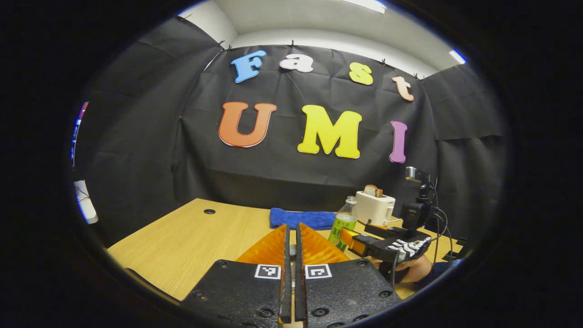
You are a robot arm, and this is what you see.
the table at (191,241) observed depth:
11.1 inches.
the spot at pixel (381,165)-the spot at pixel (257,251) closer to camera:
The spot at pixel (257,251).
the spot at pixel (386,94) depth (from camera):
29.8 inches.
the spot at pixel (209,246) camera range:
11.4 inches.
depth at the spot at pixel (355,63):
30.8 inches.
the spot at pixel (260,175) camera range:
27.2 inches.
